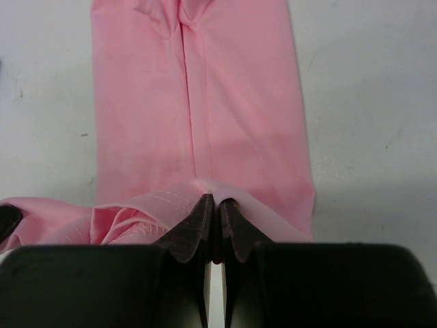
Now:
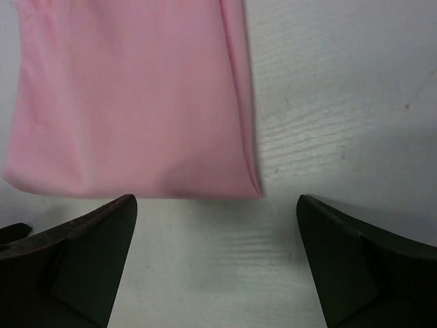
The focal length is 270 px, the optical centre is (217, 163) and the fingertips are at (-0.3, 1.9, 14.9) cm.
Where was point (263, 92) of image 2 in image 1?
[310, 127]
